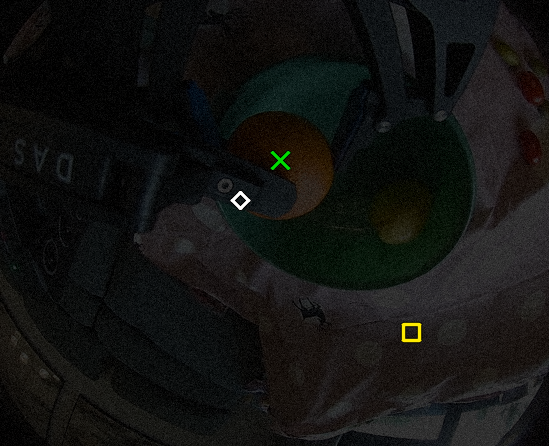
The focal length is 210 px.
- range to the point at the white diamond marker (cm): 7.2
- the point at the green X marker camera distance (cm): 8.8
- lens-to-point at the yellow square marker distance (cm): 31.6
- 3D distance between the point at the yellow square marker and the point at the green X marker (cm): 43.8
